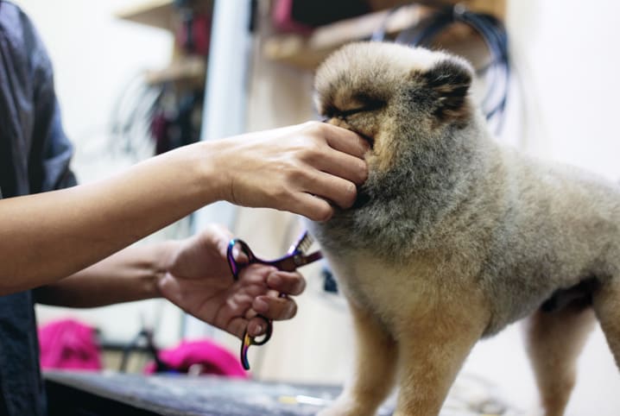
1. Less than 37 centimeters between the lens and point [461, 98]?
no
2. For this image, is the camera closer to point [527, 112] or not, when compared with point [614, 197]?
no
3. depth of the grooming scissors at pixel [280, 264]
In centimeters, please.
It's about 71.7 centimeters away.
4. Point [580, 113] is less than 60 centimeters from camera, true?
no
